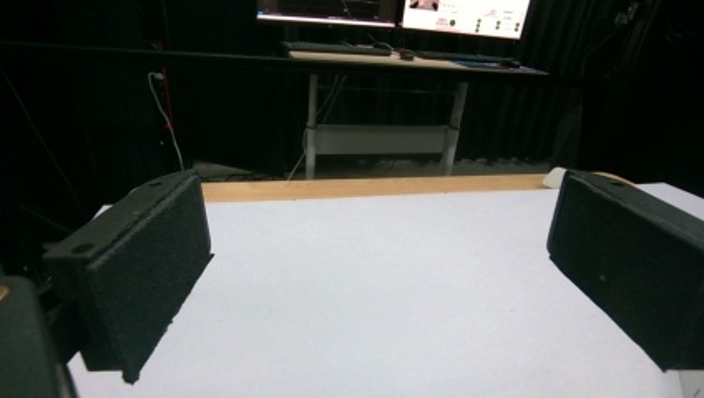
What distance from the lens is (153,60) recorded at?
1.036m

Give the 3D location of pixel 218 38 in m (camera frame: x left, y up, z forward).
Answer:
(0.693, 0.831, 1.856)

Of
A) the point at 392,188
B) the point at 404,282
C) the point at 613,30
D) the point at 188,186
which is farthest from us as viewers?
the point at 613,30

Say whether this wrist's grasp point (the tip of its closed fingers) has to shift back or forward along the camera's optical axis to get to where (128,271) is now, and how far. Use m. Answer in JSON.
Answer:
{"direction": "back", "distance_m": 0.047}

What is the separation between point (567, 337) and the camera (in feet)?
0.877

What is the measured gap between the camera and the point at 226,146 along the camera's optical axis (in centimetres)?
206.4

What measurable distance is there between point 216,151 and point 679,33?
2.054 metres

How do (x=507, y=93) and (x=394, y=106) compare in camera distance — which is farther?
(x=507, y=93)

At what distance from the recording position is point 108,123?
1417 millimetres

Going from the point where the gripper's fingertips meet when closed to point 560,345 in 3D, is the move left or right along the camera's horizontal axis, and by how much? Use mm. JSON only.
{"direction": "right", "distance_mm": 141}

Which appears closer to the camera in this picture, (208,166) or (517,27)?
(517,27)

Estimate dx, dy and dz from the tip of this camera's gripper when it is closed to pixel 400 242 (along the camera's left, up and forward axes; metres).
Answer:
(-0.040, -0.043, 0.260)

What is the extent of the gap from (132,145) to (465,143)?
1.950m

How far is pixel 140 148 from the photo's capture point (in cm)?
148.0

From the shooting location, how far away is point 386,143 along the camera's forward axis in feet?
6.421

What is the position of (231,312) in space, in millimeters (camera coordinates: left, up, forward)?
(89, -84, 265)

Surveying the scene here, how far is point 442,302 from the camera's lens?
292 millimetres

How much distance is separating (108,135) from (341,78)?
3.828ft

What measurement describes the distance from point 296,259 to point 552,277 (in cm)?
23.9

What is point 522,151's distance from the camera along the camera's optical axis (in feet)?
8.340

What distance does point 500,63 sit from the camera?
59.99 inches

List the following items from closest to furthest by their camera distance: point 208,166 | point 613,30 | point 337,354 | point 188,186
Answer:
1. point 188,186
2. point 337,354
3. point 613,30
4. point 208,166

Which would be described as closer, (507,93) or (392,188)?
(392,188)

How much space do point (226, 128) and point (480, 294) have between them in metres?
1.959

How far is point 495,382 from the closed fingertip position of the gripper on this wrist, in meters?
0.182

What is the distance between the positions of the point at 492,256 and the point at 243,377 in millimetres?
256

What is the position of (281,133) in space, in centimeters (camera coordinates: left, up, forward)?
(39.6, 36.9, 202.1)
